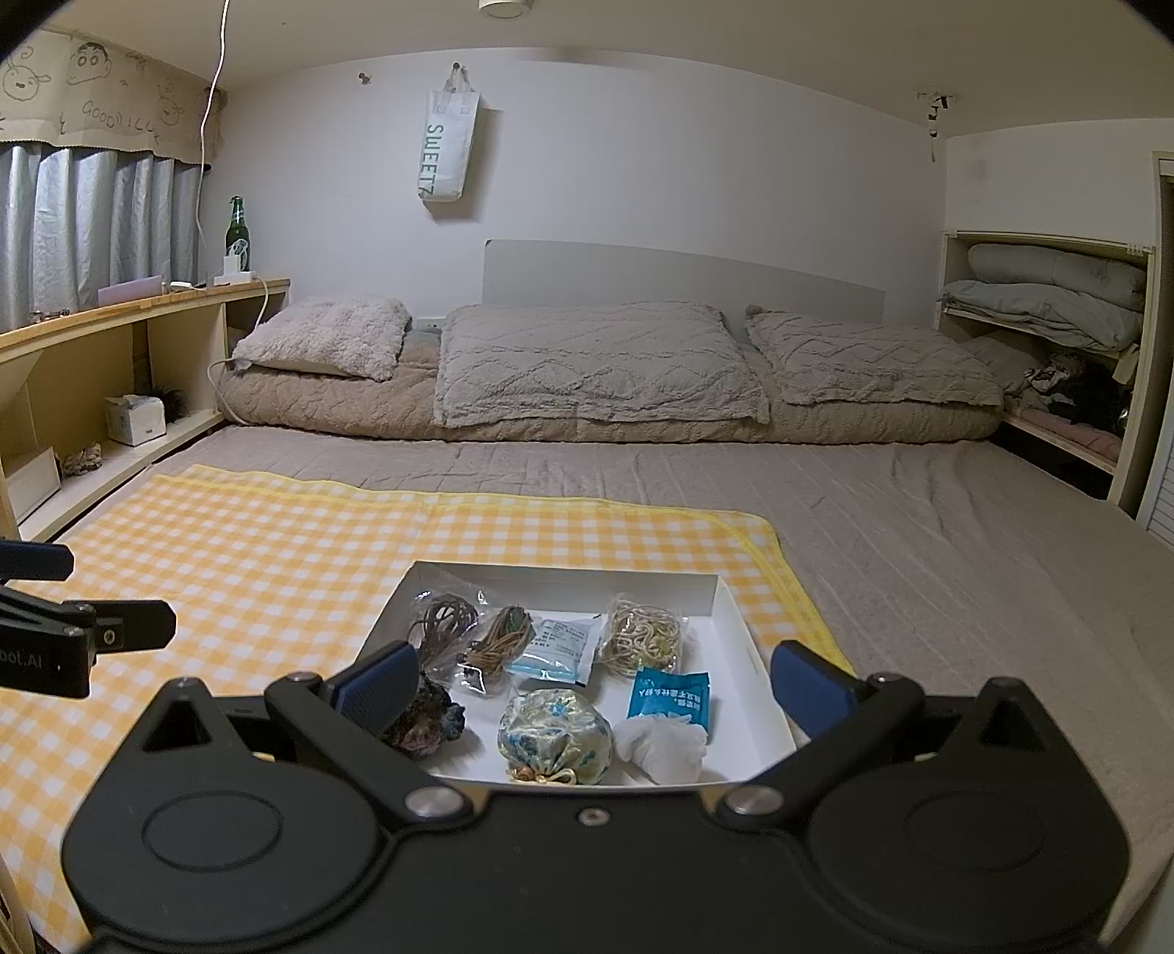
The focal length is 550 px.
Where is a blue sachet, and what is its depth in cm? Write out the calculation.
Pixel: (658, 693)
Edges: (632, 688), (709, 702)
Apparent size = sqrt((709 - 632)**2 + (702 - 688)**2) = 78 px
Real size ~ 6.2 cm
Depth = focal length * real size / apparent size = 550 * 6.2 / 78 = 43.7 cm
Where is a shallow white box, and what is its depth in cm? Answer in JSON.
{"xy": [752, 737], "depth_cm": 39.3}
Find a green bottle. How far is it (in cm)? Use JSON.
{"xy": [238, 233], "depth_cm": 108.9}
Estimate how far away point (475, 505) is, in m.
0.760
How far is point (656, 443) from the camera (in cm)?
108.9
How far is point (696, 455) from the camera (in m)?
1.031
